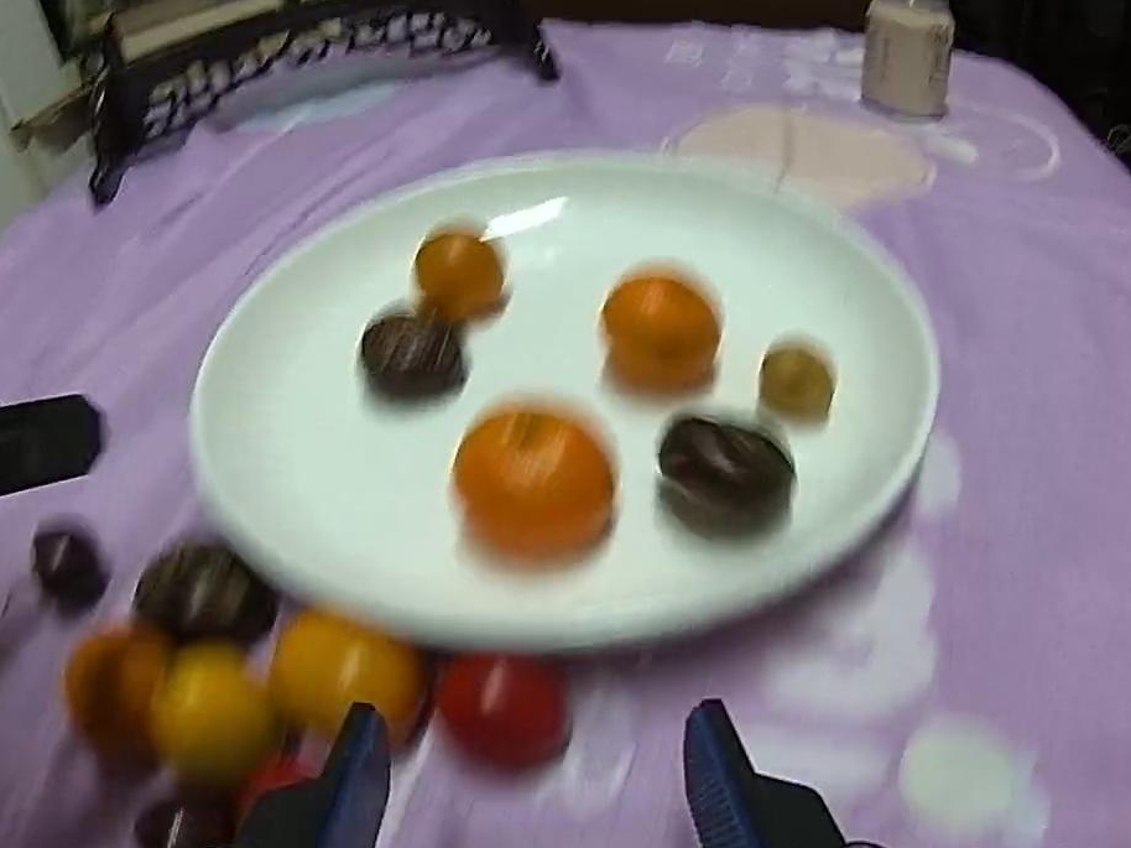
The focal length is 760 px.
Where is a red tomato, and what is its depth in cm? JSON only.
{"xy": [501, 706], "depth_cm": 17.2}
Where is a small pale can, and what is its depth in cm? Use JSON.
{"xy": [907, 41], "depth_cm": 39.7}
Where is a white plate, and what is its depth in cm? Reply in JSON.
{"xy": [329, 488], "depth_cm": 24.5}
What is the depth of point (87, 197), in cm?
52.0
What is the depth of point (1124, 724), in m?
0.16
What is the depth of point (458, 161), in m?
0.42
